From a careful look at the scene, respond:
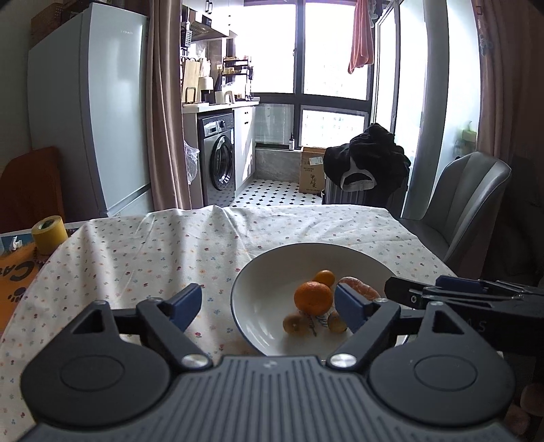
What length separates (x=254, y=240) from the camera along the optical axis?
430 millimetres

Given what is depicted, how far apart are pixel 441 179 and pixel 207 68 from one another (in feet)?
7.948

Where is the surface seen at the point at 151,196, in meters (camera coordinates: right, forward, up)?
(-0.588, 1.172, 0.152)

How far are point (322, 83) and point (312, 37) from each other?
1.813 feet

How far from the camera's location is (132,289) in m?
0.308

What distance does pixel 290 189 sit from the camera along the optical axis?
261.9cm

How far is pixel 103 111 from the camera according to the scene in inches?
29.16

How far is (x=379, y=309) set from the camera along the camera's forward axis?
90 millimetres

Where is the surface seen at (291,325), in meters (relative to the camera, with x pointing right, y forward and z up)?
(0.025, 0.255, -0.106)

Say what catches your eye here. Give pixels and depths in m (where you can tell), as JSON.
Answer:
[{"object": "white bowl", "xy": [272, 272], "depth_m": 0.323}, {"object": "orange mandarin", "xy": [313, 298], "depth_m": 0.264}, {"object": "yellow tape roll", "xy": [49, 233]}, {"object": "grey chair", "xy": [466, 207]}, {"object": "peeled mandarin", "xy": [360, 287]}]

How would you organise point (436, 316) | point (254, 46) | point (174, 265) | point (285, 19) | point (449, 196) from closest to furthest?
point (436, 316)
point (174, 265)
point (449, 196)
point (285, 19)
point (254, 46)

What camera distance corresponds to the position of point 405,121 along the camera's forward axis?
151.4 cm

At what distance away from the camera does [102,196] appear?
2.745ft

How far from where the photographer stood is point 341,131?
2.653m

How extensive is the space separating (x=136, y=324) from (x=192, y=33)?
2262mm

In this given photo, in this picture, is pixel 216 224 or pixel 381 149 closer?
pixel 216 224

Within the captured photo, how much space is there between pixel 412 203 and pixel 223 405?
1431mm

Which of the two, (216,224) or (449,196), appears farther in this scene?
(449,196)
